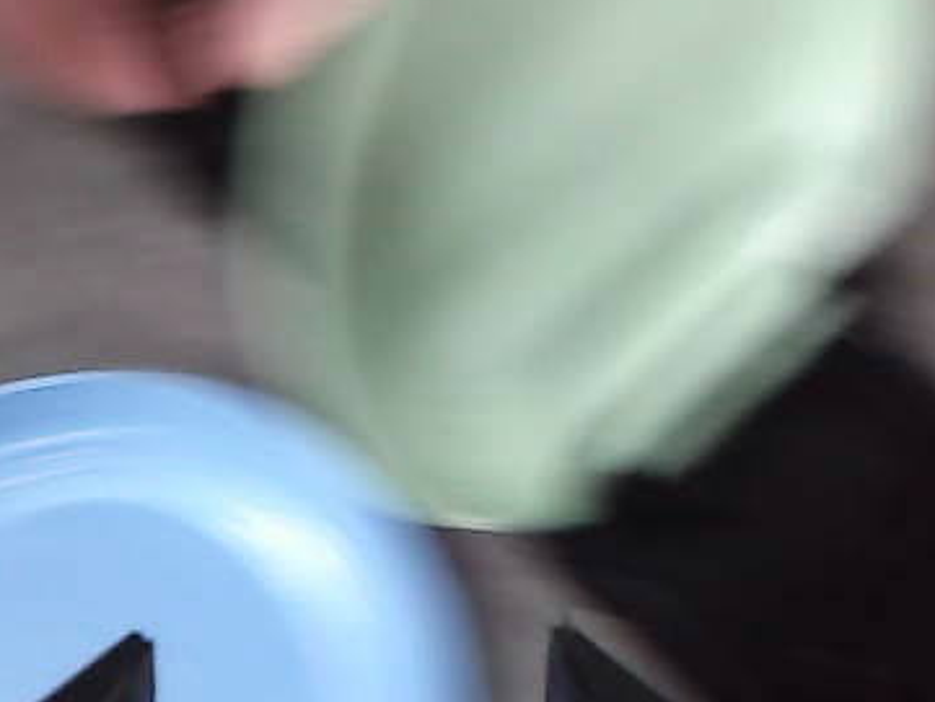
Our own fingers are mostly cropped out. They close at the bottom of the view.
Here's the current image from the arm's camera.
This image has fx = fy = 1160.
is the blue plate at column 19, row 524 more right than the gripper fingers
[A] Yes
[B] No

[B]

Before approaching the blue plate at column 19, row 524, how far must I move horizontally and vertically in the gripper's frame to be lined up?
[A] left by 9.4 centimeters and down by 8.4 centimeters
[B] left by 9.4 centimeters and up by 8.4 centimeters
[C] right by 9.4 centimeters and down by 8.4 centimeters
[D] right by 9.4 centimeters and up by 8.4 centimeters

[A]

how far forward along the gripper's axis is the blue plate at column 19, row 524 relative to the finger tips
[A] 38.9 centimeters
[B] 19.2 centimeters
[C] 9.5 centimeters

[B]

